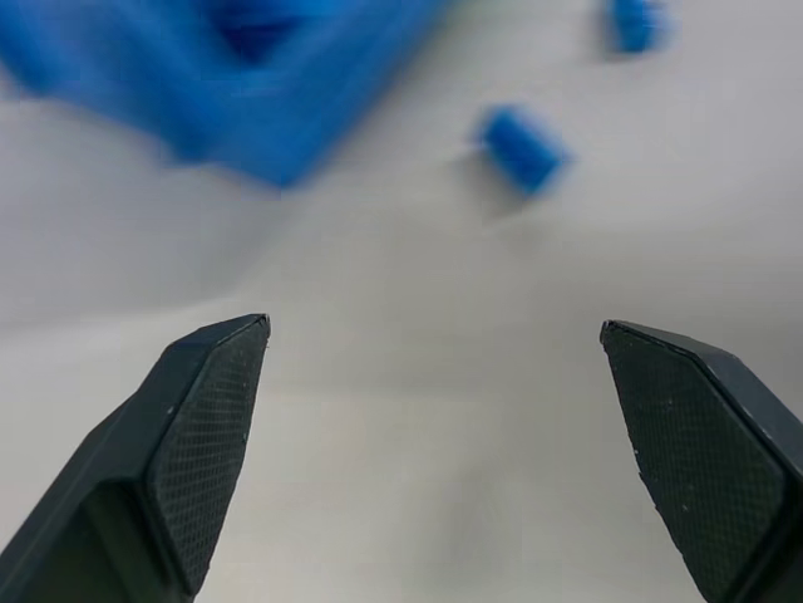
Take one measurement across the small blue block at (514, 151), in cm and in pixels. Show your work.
True size ≈ 1.8 cm
Edges: (501, 167), (537, 127)
Apparent size = √((537 - 501)² + (167 - 127)²) = 54 px
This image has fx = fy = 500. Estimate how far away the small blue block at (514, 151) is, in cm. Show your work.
Depth = focal length · true size / apparent size = 500 · 1.8 / 54 = 16.7 cm
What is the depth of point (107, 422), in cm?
6.2
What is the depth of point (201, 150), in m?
0.166
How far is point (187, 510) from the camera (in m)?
0.064
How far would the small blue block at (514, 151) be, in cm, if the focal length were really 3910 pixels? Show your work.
Depth = focal length · true size / apparent size = 3910 · 1.8 / 54 = 130.3 cm
